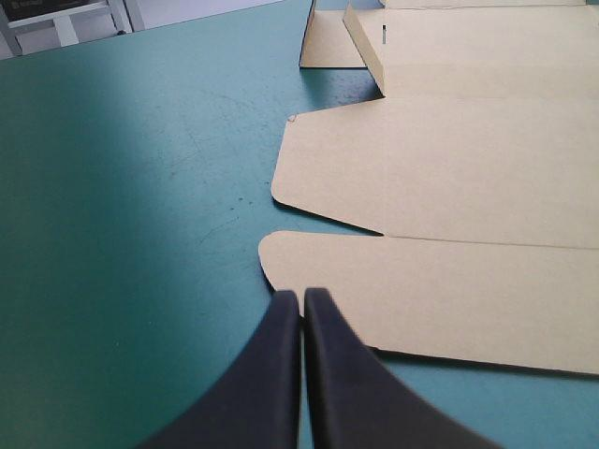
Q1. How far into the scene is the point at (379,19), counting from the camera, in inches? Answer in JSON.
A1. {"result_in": 27}

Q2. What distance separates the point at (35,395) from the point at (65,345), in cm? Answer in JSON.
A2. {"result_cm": 3}

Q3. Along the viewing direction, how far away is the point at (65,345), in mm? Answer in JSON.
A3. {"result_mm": 311}

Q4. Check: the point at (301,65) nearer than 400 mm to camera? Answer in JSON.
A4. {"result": false}

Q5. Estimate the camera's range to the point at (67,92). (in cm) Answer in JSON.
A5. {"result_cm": 57}

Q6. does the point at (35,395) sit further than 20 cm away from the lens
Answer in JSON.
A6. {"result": true}

